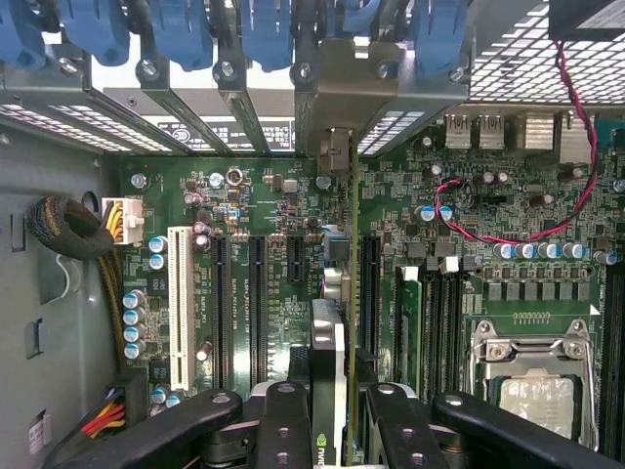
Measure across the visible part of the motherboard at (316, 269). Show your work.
Real size ~ 27.6 cm
Endpoints: (124, 254), (609, 293)
Apparent size = sqrt((609 - 124)**2 + (293 - 254)**2) = 487 px
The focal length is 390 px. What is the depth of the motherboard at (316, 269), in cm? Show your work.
Distance from the camera = focal length * real size / apparent size = 390 * 27.6 / 487 = 22.1 cm
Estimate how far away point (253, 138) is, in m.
0.168
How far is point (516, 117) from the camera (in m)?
0.191
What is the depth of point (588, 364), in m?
0.219
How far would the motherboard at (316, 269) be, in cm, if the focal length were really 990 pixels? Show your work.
Distance from the camera = focal length * real size / apparent size = 990 * 27.6 / 487 = 56.1 cm
